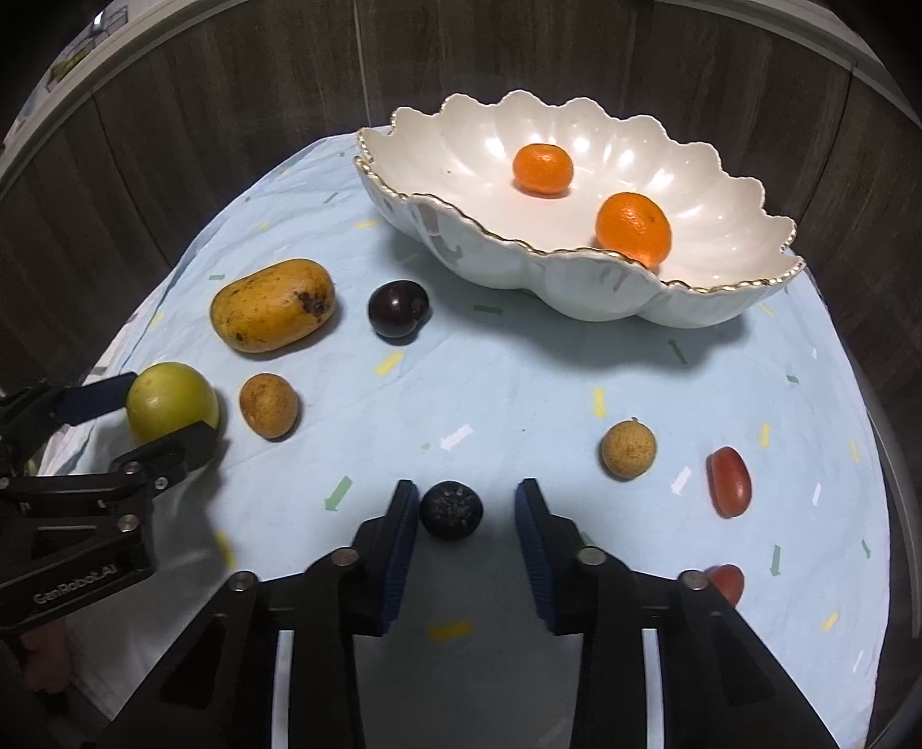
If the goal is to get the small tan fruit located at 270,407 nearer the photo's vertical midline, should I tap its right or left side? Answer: left
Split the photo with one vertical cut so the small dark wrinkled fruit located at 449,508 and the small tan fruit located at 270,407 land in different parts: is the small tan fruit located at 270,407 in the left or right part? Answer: left
